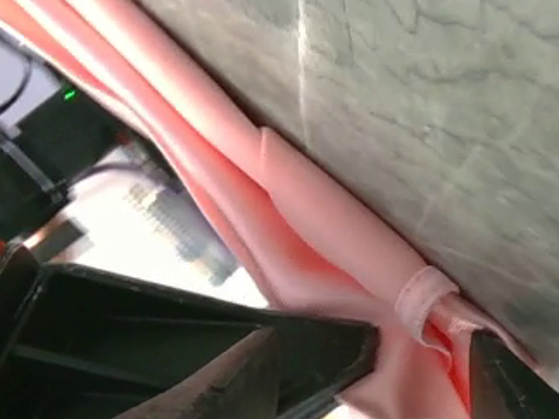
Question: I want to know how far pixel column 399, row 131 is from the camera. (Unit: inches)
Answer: approx. 4.2 inches

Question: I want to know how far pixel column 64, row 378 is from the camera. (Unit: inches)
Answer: approx. 6.4 inches

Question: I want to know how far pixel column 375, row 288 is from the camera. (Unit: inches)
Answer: approx. 6.1 inches

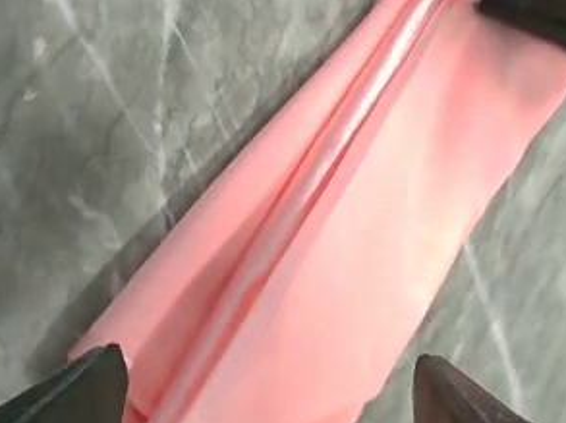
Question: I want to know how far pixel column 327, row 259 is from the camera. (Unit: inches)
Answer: approx. 9.0 inches

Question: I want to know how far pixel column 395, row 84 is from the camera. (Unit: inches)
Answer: approx. 9.9 inches

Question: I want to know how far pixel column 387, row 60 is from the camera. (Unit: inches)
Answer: approx. 9.8 inches

